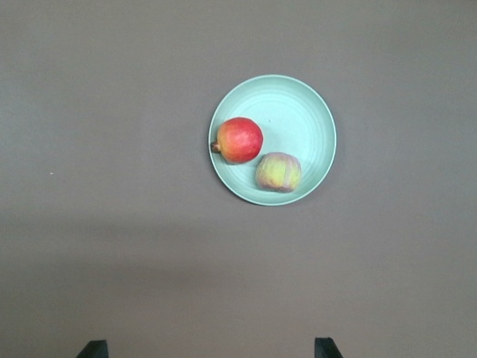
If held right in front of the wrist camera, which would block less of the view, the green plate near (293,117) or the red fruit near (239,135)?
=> the red fruit
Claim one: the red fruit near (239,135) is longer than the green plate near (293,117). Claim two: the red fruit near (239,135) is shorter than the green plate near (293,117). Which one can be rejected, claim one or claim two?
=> claim one
